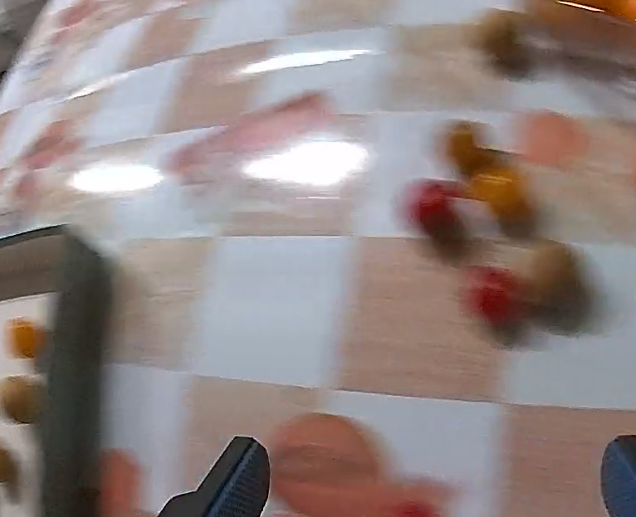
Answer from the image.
I need to know: is the spot at pixel column 306, row 183 over 20 inches from the camera?
no
Tell me the distance between the camera and the spot at pixel column 19, row 515. Answer in inches. Number only.
8.6
Would you say the spot at pixel column 186, row 465 is behind the spot at pixel column 11, row 239, depth-wise, from the camera's view?
no
What's the range from the camera to the spot at pixel column 581, row 1? Answer in inches. Number only.
7.3
Identify the one closer to the camera: the spot at pixel column 164, row 355 or the spot at pixel column 408, row 426.
spot at pixel column 408, row 426
